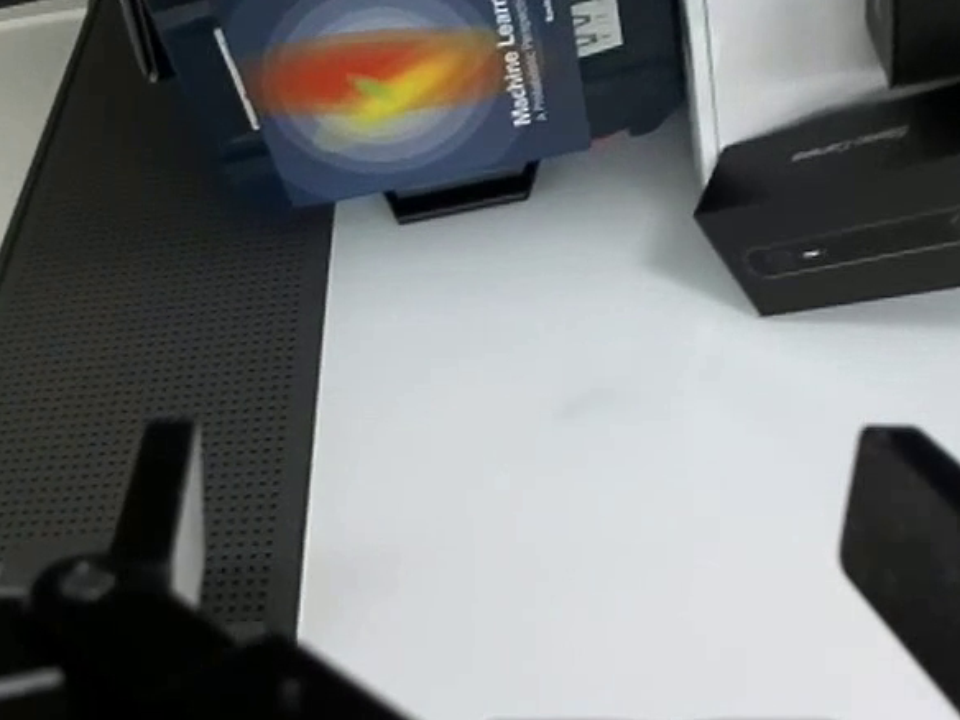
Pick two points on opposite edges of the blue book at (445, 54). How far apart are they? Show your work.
True size ≈ 23.8 cm
Edge pixels: (244, 103), (570, 24)
Apparent size = √((570 − 244)² + (103 − 24)²) = 335 px
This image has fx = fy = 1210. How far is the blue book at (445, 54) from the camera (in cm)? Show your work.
Depth = focal length × true size / apparent size = 1210 × 23.8 / 335 = 86.0 cm
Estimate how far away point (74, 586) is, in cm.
11.4
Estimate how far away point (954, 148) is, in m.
0.70
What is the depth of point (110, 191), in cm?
112.6
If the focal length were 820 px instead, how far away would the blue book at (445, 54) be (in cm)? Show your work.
Depth = focal length × true size / apparent size = 820 × 23.8 / 335 = 58.3 cm
